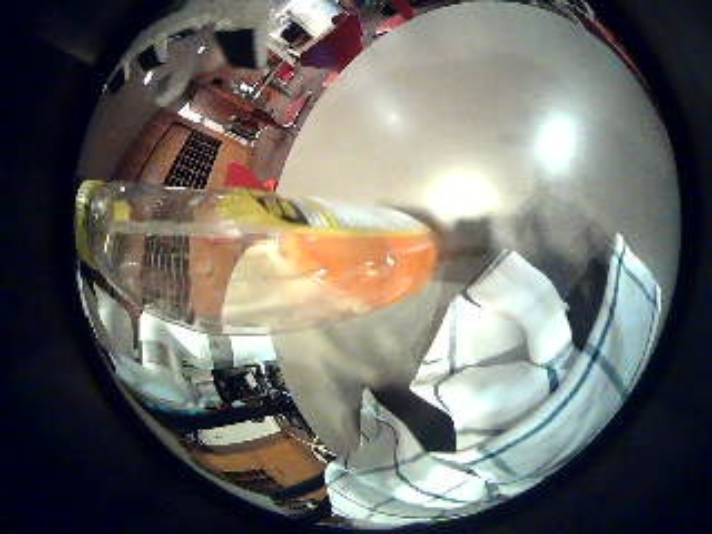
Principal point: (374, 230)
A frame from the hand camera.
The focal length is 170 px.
the spot at (297,188) camera range:
0.23 metres
the spot at (512,121) → the spot at (441,114) length:
0.06 metres
the spot at (441,114) distance from viewpoint:
0.13 metres
the spot at (399,330) to the spot at (441,183) dist:
0.11 metres
dist the spot at (419,181) to the spot at (279,170):
2.42 metres
farther item, the spot at (279,170) vs the spot at (512,121):
the spot at (279,170)
sensor-to-spot at (419,181) distance:
0.13 metres
